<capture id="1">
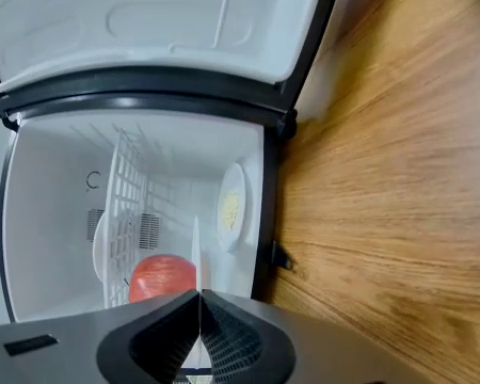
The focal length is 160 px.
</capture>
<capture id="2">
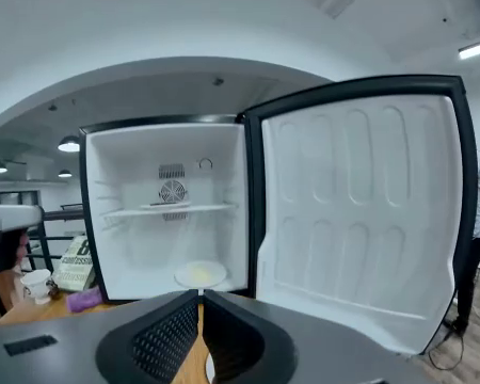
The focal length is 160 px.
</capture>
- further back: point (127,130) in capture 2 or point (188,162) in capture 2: Point (188,162) in capture 2
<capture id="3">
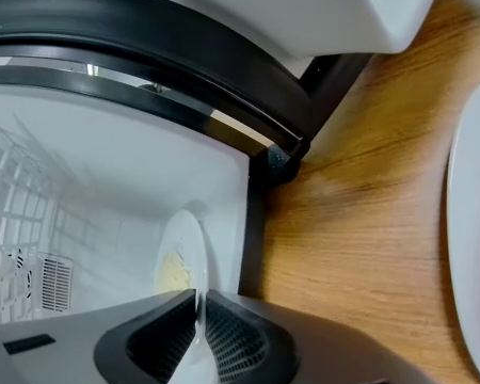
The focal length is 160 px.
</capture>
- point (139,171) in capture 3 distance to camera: 13.3 centimetres
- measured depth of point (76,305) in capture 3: 13.4 centimetres
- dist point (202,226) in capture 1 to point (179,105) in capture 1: 28.7 centimetres
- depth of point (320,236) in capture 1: 17.7 centimetres
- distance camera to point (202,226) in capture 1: 39.4 centimetres
